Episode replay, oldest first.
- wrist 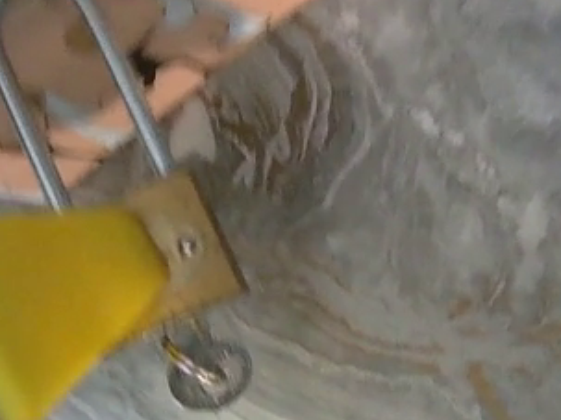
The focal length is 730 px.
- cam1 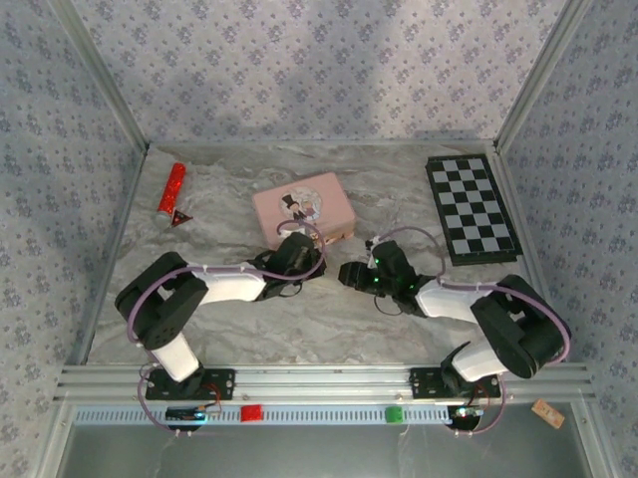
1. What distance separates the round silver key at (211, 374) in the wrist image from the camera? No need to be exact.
About 134 mm
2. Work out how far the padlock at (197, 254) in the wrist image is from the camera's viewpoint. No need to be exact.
About 133 mm
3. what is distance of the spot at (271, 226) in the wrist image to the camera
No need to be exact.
About 169 mm
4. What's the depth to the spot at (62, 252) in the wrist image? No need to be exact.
About 118 mm
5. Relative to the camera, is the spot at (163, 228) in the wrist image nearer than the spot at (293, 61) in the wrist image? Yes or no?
Yes
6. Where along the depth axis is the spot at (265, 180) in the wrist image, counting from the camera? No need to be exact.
About 173 mm
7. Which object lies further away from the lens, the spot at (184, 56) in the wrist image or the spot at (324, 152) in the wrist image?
The spot at (184, 56) in the wrist image
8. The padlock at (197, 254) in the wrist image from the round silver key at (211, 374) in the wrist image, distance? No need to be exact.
About 23 mm
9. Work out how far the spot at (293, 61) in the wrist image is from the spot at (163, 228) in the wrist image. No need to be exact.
About 60 mm
